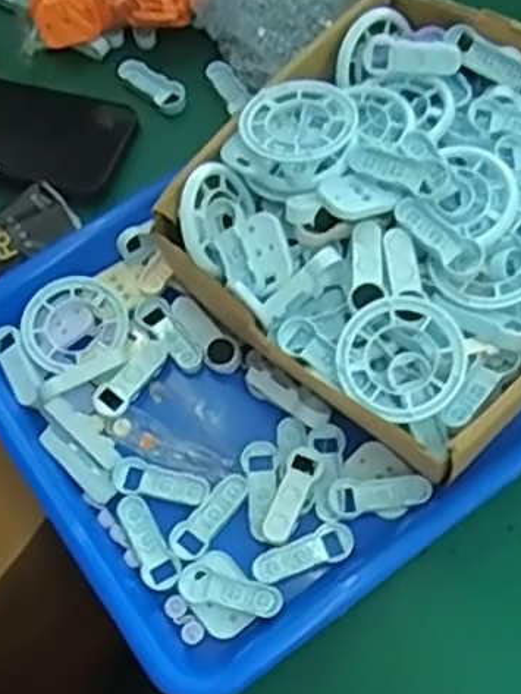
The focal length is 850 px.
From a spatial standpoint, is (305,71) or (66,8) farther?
(66,8)

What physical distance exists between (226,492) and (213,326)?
3.66 inches

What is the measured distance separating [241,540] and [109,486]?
0.243 ft

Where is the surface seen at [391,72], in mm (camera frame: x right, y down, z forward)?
(68, -143, 452)

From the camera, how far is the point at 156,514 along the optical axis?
0.43 meters

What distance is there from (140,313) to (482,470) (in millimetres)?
201

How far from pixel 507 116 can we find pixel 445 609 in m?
0.25

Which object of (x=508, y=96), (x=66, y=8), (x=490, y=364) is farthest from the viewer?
(x=66, y=8)

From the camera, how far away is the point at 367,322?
1.288 feet

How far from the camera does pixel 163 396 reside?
18.22 inches

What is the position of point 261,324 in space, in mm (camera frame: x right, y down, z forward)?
(1, -10, 409)

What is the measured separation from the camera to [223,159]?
429 millimetres

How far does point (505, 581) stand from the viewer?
0.42 metres

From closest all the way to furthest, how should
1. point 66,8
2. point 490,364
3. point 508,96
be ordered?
point 490,364 < point 508,96 < point 66,8

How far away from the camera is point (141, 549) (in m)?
0.43

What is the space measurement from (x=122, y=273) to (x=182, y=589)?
0.592 feet

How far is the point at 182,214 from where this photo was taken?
15.93 inches

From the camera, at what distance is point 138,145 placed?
0.54m

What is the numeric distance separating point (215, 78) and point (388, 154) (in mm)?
174

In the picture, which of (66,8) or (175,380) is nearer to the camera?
(175,380)

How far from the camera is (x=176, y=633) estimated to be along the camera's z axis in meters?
0.41

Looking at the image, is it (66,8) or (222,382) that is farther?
(66,8)

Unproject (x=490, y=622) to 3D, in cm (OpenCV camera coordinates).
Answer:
(11.2, 13.4, 41.0)
